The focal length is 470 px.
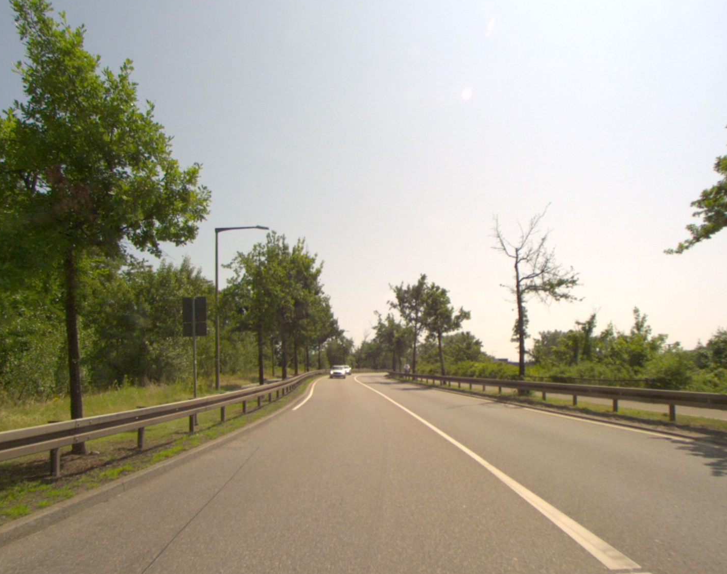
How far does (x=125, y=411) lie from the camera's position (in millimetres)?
13897

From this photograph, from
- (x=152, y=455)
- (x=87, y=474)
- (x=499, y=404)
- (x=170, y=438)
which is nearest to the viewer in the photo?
(x=87, y=474)

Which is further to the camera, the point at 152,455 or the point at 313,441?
the point at 313,441

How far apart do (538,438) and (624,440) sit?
5.50 feet

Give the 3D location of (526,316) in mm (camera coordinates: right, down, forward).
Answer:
(6859, 1299, 19450)

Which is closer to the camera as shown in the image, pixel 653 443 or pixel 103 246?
pixel 103 246

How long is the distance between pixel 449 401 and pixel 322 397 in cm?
636

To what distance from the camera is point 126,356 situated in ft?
74.8

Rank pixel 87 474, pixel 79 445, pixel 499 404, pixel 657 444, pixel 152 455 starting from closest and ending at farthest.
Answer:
pixel 79 445, pixel 87 474, pixel 152 455, pixel 657 444, pixel 499 404

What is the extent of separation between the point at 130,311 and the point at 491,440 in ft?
63.0

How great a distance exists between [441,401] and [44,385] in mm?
14101

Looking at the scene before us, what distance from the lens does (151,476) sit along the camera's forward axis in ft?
21.0

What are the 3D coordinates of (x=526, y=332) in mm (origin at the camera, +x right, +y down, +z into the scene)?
(6966, 1970, 19575)

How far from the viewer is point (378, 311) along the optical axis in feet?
221

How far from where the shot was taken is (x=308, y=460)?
775cm

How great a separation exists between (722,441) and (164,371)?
2169cm

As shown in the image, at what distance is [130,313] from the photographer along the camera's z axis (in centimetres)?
2247

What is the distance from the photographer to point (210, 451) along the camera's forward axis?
324 inches

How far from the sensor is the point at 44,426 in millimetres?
10593

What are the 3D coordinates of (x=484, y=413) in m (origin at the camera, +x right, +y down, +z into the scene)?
(3.85, 4.02, 14.24)

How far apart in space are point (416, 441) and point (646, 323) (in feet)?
60.0

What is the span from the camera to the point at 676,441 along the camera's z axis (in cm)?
854

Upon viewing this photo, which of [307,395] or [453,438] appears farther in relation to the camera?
[307,395]
